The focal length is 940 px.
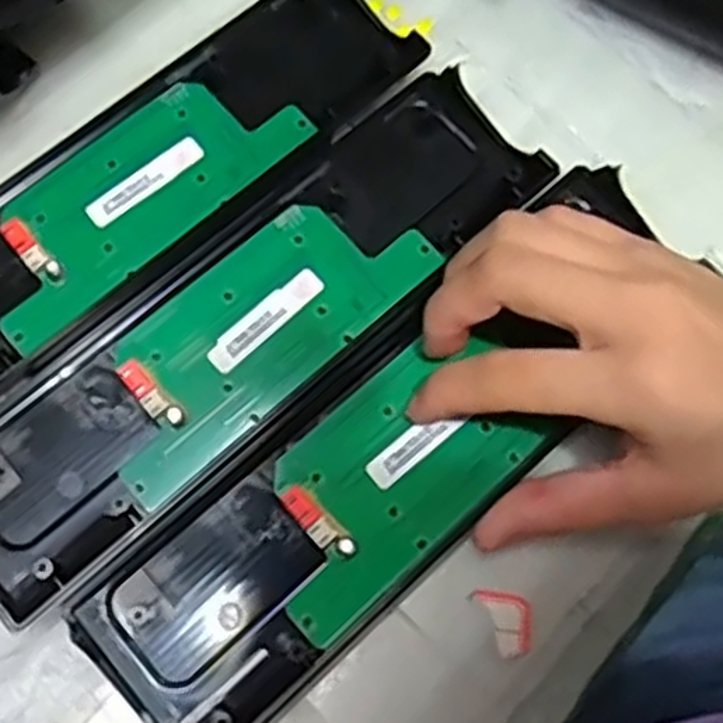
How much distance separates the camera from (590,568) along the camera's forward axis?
0.333 m

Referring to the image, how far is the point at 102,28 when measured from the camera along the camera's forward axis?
368 mm

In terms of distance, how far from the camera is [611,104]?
0.382m

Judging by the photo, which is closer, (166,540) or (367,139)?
(166,540)

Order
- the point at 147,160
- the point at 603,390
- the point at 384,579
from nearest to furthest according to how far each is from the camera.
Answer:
the point at 603,390, the point at 384,579, the point at 147,160

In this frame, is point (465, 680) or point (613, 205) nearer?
point (465, 680)

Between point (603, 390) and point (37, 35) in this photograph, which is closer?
point (603, 390)

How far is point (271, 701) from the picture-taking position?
0.942ft

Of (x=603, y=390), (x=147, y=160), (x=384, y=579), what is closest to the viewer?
(x=603, y=390)

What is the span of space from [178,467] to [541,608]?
13.1cm

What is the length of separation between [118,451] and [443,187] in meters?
0.158

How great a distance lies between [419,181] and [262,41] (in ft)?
0.282

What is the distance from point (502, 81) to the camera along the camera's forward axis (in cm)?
37.9

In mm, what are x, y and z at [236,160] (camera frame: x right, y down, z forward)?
(-48, -77, 350)

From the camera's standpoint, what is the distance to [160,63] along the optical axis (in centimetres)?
36.9

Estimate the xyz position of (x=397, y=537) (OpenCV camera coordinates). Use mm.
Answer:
(11, 58, 318)

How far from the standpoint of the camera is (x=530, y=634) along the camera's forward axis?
325mm

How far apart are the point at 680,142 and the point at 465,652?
215 mm

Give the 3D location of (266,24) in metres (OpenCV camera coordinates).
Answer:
(-0.038, -0.137, 0.372)

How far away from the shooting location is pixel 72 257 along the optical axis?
333 mm

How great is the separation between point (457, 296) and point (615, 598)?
0.121 m

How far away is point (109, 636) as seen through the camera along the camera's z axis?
0.990 feet

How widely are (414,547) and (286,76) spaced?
185 millimetres
